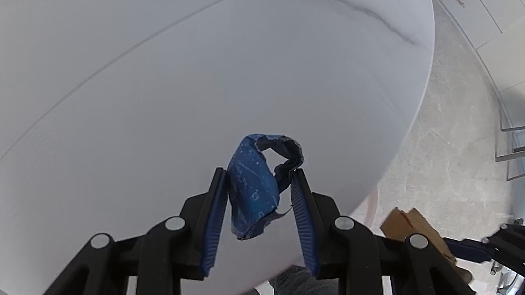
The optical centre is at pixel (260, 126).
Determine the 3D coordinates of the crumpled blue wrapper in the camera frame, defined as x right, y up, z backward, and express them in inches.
(-0.1, -1.2, -3.9)

